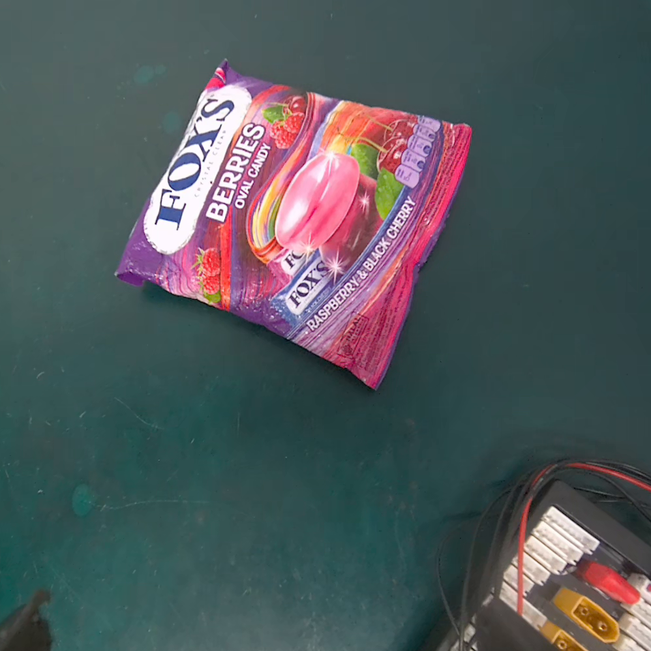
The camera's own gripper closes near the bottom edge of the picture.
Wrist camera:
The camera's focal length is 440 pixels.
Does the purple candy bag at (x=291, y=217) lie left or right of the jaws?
right
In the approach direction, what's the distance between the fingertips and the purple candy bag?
16.2 cm
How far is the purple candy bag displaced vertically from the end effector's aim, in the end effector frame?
up: 5.7 cm
